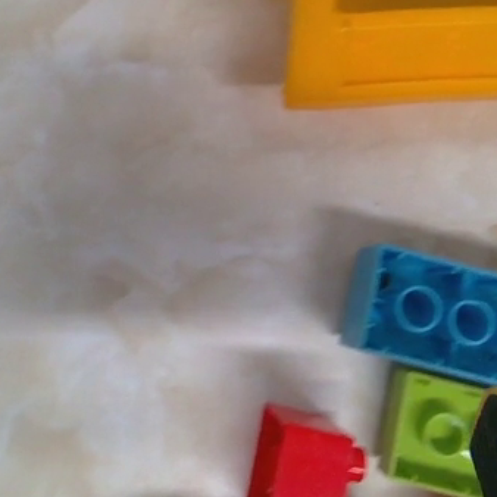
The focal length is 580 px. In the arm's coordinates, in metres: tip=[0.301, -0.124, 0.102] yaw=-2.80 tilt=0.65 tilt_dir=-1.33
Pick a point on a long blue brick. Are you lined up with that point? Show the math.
Long blue brick: pixel (465, 322)
Going straight down, the gripper lands at: (165, 364)
Gap right in the image ≈ 0.089 m
Gap up in the image ≈ 0.013 m
Image right, in the arm's axes = (cos(yaw), sin(yaw)) = (cos(-2.80), sin(-2.80)) = (-0.942, -0.335)
Image up, in the arm's axes = (-sin(yaw), cos(yaw)) = (0.335, -0.942)
Move = gap right × image right + gap up × image up = 0.089 × (-0.942, -0.335) + 0.013 × (0.335, -0.942) = (-0.079, -0.042) m
New position = tip + move = (0.301, -0.124) + (-0.079, -0.042) = (0.222, -0.166) m
Length of the move = √((-0.079)² + (-0.042)²) = 0.089 m
Lined up (within 0.02 m)? 0.089 ≥ 0.02, so no
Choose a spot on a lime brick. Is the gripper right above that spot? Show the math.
Lime brick: pixel (435, 433)
Going straight down, the gripper lands at: (165, 364)
Gap right in the image ≈ 0.082 m
Gap up in the image ≈ -0.020 m
Image right, in the arm's axes = (cos(yaw), sin(yaw)) = (cos(-2.80), sin(-2.80)) = (-0.942, -0.335)
Image up, in the arm's axes = (-sin(yaw), cos(yaw)) = (0.335, -0.942)
Move = gap right × image right + gap up × image up = 0.082 × (-0.942, -0.335) + (-0.020) × (0.335, -0.942) = (-0.084, -0.009) m
New position = tip + move = (0.301, -0.124) + (-0.084, -0.009) = (0.217, -0.133) m
Length of the move = √((-0.084)² + (-0.009)²) = 0.084 m
Lined up (within 0.02 m)? 0.084 ≥ 0.02, so no
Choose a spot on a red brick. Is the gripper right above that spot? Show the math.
Red brick: pixel (310, 484)
Going straight down, the gripper lands at: (165, 364)
Gap right in the image ≈ 0.037 m
Gap up in the image ≈ -0.028 m
Image right, in the arm's axes = (cos(yaw), sin(yaw)) = (cos(-2.80), sin(-2.80)) = (-0.942, -0.335)
Image up, in the arm's axes = (-sin(yaw), cos(yaw)) = (0.335, -0.942)
Move = gap right × image right + gap up × image up = 0.037 × (-0.942, -0.335) + (-0.028) × (0.335, -0.942) = (-0.044, 0.014) m
New position = tip + move = (0.301, -0.124) + (-0.044, 0.014) = (0.257, -0.110) m
Length of the move = √((-0.044)² + 0.014²) = 0.046 m
Lined up (within 0.02 m)? 0.046 ≥ 0.02, so no
